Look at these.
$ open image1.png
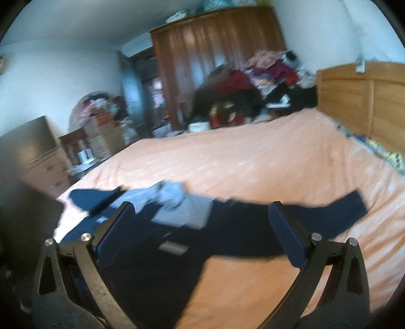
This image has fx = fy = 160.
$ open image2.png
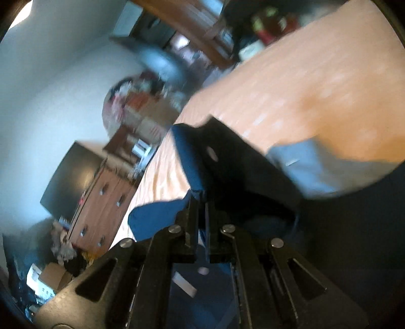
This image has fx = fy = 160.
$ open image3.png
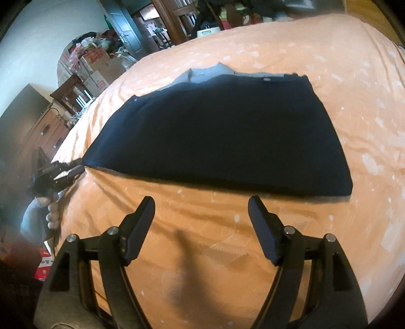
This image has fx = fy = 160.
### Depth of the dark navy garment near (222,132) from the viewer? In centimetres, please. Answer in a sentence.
The camera depth at the dark navy garment near (222,132) is 18.3 cm.

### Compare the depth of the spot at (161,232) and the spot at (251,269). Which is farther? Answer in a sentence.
Between the spot at (161,232) and the spot at (251,269), the more distant from the lens is the spot at (161,232).

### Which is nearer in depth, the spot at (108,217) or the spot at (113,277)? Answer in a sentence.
For the spot at (108,217) versus the spot at (113,277), closer to the camera is the spot at (113,277).

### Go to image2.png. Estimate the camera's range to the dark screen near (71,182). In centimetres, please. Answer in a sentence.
Looking through the camera, the dark screen near (71,182) is about 108.2 cm away.

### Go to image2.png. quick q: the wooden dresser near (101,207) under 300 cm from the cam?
Yep.

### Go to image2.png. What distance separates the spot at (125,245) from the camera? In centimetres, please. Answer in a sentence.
The camera sees the spot at (125,245) at a depth of 6.3 cm.

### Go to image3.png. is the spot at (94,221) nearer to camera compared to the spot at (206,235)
Nope.

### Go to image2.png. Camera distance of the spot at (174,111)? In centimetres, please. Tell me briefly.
The spot at (174,111) is at a depth of 174.9 cm.

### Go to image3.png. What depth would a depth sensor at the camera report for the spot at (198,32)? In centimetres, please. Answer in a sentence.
The spot at (198,32) appears at a camera distance of 112.9 cm.

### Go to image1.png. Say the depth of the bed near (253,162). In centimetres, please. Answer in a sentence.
The camera sees the bed near (253,162) at a depth of 60.9 cm.

